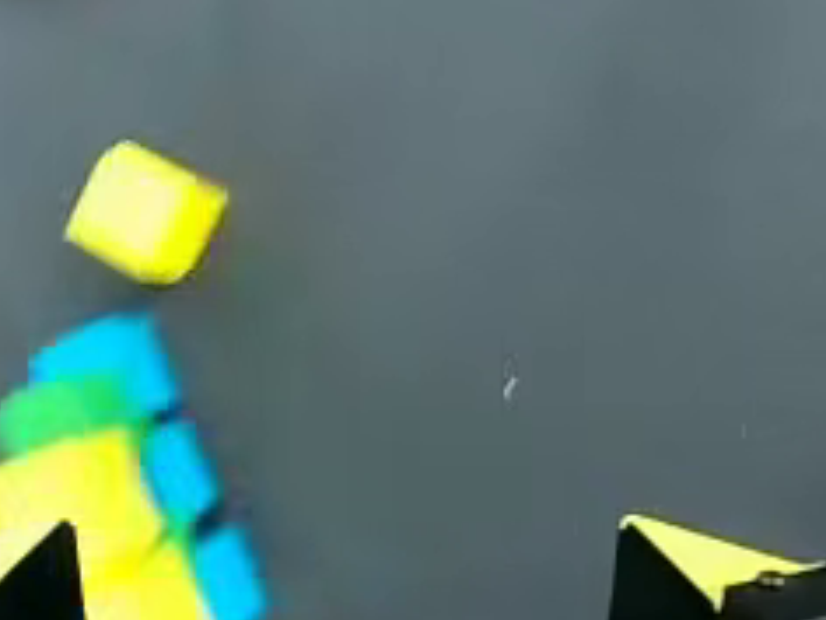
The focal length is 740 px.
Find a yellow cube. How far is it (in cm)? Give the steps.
Position in the image: (148, 215)
Edges: (85, 185), (204, 244)
Apparent size = sqrt((204 - 85)**2 + (244 - 185)**2) = 133 px
True size ~ 4.3 cm
Distance = focal length * true size / apparent size = 740 * 4.3 / 133 = 23.9 cm
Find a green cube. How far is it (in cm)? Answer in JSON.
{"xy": [40, 415], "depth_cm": 18.9}
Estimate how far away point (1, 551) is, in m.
0.09
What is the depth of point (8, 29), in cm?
27.3
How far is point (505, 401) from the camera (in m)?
0.22
